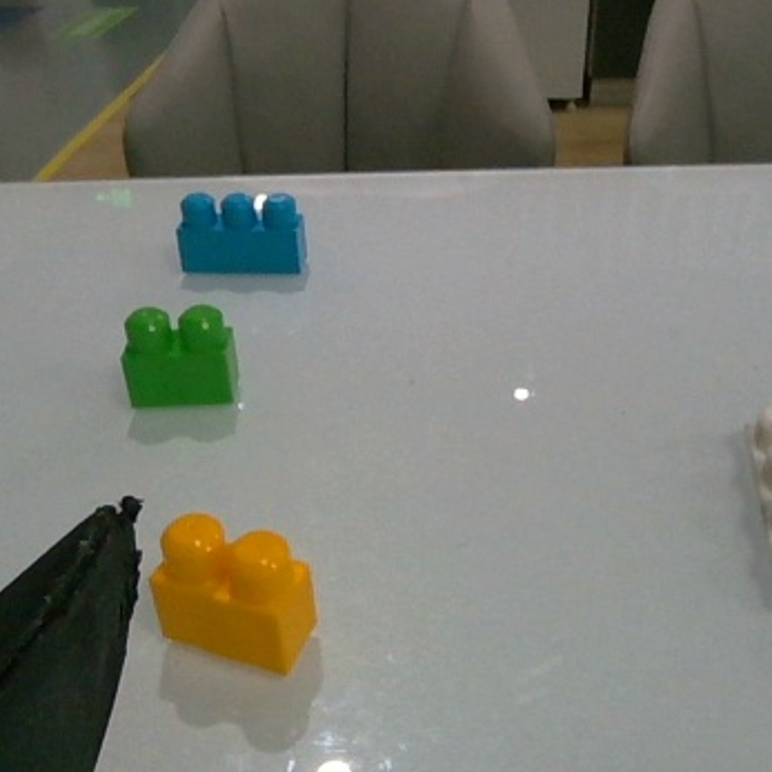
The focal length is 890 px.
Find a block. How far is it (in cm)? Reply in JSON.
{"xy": [239, 601], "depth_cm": 37.0}
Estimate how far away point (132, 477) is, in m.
0.496
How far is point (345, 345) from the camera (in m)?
0.611
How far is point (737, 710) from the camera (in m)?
0.360
